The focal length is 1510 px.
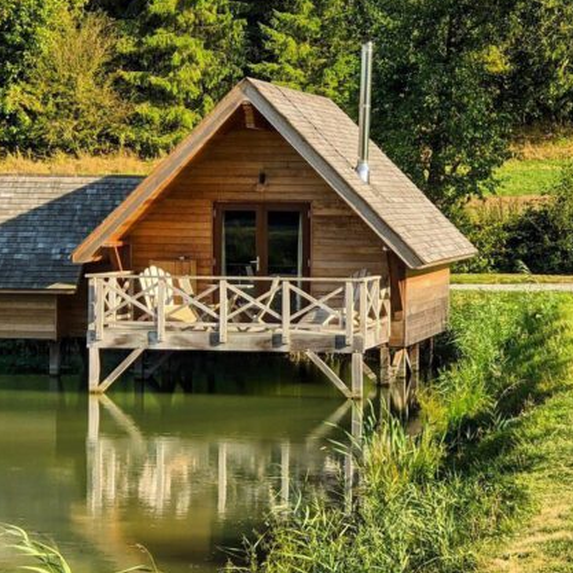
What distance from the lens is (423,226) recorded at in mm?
24493

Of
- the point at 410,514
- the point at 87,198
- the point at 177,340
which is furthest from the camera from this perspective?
the point at 87,198

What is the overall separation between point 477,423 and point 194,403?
6.25 metres

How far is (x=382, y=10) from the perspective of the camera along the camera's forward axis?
3361 cm

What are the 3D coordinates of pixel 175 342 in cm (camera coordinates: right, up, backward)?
(-158, -80, -2151)

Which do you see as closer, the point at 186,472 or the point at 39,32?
the point at 186,472

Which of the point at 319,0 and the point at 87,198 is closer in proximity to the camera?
the point at 87,198

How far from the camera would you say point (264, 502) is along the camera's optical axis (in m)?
15.3

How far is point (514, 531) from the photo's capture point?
10.2 metres

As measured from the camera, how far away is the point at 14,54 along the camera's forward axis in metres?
51.3

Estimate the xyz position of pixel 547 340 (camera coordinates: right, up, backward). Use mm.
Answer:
(3624, -739, -21254)

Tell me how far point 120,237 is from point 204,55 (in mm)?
28304

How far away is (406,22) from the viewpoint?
3352cm

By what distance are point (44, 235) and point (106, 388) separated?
3755 mm

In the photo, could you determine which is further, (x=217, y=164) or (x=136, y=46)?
(x=136, y=46)

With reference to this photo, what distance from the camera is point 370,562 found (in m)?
10.2

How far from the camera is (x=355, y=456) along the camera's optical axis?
1752 cm

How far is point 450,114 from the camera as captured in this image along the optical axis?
34.1 m

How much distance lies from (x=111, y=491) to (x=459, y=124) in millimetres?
19622

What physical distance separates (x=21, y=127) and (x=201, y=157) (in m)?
28.6

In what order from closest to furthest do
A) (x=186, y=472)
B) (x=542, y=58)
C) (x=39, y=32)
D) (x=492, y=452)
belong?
1. (x=492, y=452)
2. (x=186, y=472)
3. (x=542, y=58)
4. (x=39, y=32)

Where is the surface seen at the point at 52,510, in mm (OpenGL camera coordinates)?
(-2297, -2199, -14971)

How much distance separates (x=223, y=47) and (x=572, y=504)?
4421 centimetres
